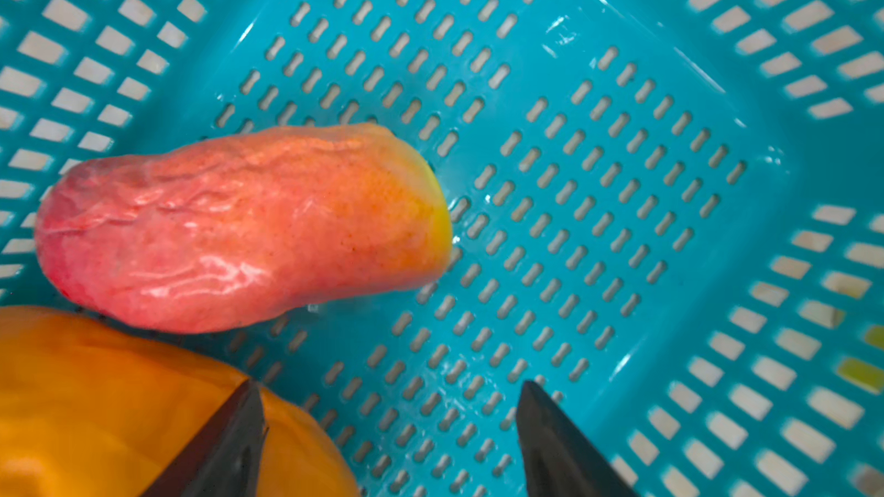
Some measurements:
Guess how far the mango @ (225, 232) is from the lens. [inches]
The depth is 3.7 in.
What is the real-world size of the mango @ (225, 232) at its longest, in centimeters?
Around 10.9 cm, longest side.
